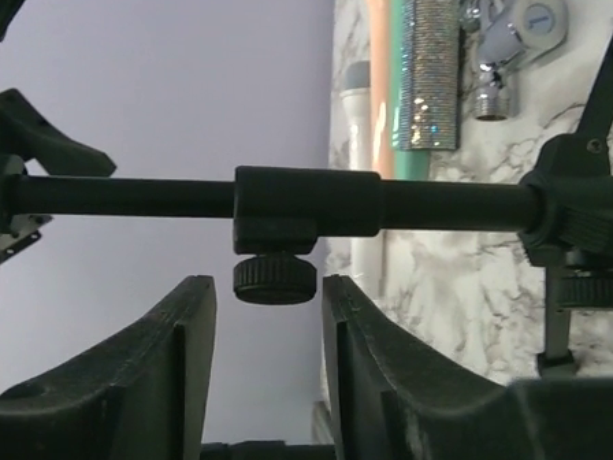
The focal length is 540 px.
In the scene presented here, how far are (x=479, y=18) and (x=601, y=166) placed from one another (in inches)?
7.22

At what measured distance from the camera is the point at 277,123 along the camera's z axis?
0.871 metres

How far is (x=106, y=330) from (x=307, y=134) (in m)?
0.449

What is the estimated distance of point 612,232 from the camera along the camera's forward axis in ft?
0.471

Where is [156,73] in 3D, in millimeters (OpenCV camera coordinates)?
(-239, -250, 844)

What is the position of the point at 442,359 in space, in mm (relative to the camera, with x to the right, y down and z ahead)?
(22, 20, 86)

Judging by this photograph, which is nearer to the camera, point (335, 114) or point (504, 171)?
point (504, 171)

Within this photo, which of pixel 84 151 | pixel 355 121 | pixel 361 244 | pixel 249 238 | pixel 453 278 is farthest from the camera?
pixel 361 244

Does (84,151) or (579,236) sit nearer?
(579,236)

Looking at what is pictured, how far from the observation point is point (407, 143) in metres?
0.375

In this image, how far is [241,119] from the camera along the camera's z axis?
864 mm

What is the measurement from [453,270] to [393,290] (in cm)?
13.3

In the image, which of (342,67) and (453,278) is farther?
(342,67)

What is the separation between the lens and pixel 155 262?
0.852 m

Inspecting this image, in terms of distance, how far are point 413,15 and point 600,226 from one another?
263mm

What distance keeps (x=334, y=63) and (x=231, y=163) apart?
225 millimetres

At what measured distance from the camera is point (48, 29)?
82.0 cm

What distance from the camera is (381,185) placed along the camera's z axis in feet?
0.486

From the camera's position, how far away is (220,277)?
0.867 meters

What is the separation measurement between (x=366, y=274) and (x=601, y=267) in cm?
43.8

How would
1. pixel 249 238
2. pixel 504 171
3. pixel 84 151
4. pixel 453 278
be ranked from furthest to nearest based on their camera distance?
1. pixel 453 278
2. pixel 84 151
3. pixel 504 171
4. pixel 249 238

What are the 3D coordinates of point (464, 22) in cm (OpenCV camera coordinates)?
(9.7, -12.7, 32.8)

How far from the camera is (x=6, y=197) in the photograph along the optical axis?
5.81 inches
